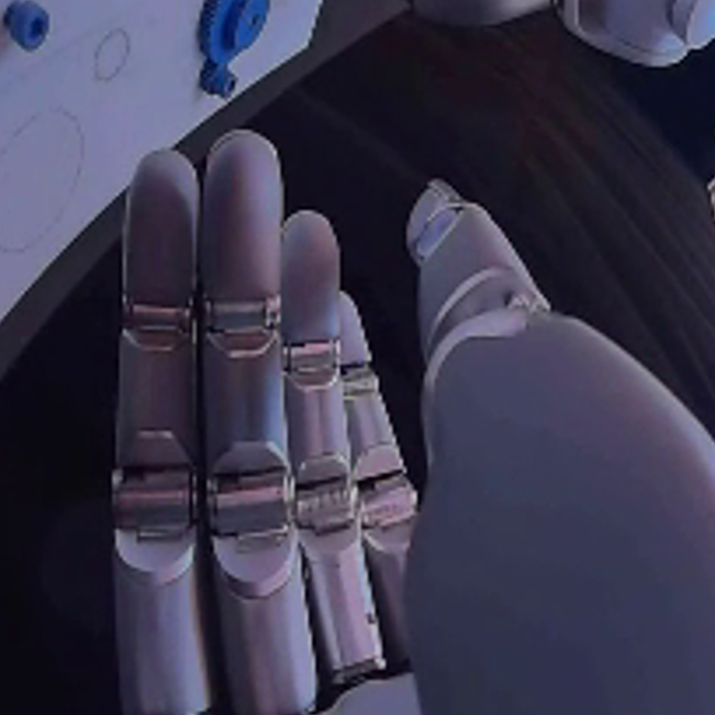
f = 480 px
measured depth of pixel (x=523, y=176) (m) = 1.20
pixel (x=573, y=184) ↔ pixel (x=688, y=345) distance (m) = 0.56
3D distance between pixel (x=278, y=12) and pixel (x=674, y=99) (m) = 2.74
larger camera distance pixel (x=674, y=99) or pixel (x=688, y=345) = pixel (x=674, y=99)
pixel (x=674, y=278) depth estimate (m) = 1.39
